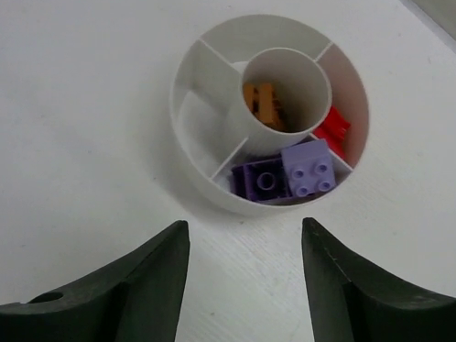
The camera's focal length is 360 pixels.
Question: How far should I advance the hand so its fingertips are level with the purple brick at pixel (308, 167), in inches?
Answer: 3.3 inches.

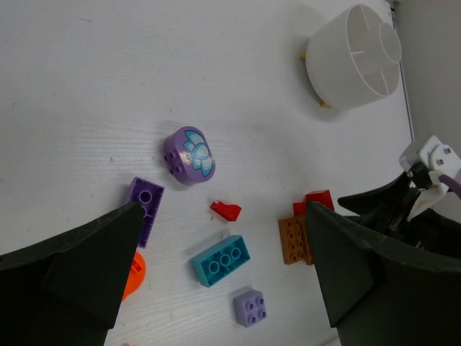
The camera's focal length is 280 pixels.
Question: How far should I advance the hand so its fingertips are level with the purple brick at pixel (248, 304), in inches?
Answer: 0.4 inches.

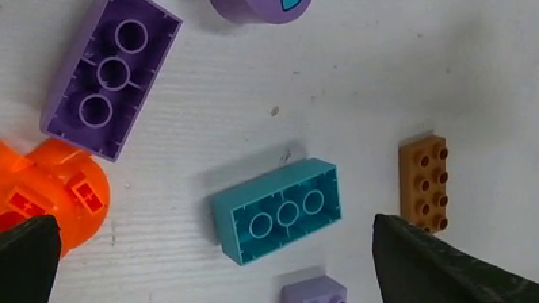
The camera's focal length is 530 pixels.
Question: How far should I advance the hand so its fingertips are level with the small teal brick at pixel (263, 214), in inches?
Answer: 2.4 inches.

